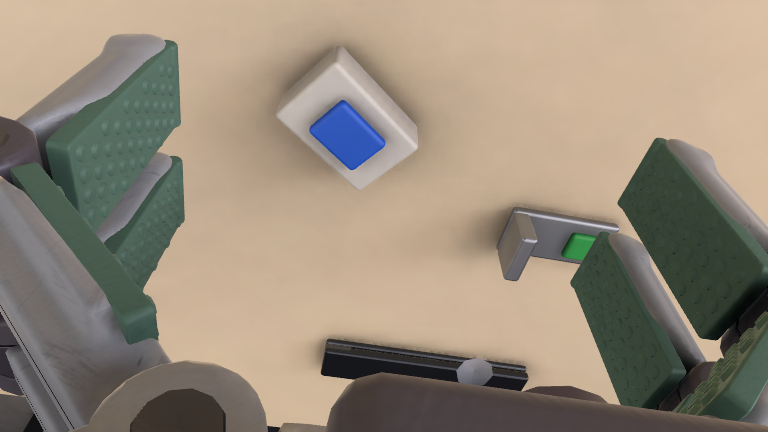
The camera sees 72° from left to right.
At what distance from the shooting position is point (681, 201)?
11.4 cm

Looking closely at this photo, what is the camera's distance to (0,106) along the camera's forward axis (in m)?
0.231

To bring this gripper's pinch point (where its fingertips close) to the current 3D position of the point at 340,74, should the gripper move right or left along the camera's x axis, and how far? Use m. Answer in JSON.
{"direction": "left", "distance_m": 0.022}

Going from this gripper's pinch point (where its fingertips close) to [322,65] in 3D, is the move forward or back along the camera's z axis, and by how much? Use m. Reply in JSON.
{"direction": "forward", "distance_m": 0.070}

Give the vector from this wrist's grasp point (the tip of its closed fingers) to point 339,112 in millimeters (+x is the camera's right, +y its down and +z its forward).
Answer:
(-22, -31, 67)

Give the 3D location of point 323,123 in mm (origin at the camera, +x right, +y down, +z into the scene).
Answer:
(-24, -36, 206)

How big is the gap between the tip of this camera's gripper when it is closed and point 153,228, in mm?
62

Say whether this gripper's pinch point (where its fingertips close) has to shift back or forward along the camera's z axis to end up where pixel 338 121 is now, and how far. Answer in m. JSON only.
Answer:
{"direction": "forward", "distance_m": 0.069}

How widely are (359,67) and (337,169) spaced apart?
43 millimetres

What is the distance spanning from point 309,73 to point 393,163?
1.98 inches

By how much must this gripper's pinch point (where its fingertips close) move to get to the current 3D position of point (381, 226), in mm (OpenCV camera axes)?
(-6, 15, 134)

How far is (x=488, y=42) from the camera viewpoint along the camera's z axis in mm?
210

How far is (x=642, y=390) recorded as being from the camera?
0.117m

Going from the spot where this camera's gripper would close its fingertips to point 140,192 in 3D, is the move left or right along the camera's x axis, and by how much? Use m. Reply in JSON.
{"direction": "left", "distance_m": 0.060}

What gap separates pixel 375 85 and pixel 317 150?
3.6 centimetres

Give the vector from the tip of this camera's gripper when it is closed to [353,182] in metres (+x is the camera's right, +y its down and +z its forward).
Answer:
(-0.019, -0.005, 0.093)

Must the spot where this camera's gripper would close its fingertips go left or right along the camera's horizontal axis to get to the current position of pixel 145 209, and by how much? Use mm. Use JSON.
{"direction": "left", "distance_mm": 58}

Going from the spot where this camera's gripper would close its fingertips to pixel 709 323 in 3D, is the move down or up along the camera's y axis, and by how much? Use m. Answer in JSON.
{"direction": "down", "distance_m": 0.030}

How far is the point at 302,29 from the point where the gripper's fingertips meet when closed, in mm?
104

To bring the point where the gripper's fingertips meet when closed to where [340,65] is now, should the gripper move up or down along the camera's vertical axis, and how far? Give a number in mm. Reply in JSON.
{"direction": "up", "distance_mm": 47}
